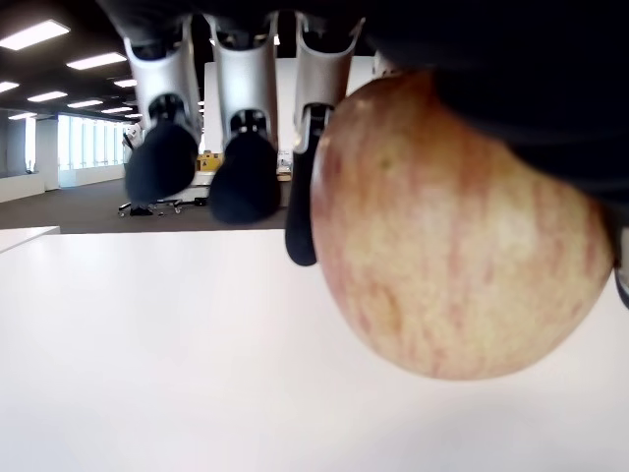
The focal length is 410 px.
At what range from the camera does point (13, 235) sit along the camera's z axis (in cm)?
54.3

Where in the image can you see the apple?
[446,247]
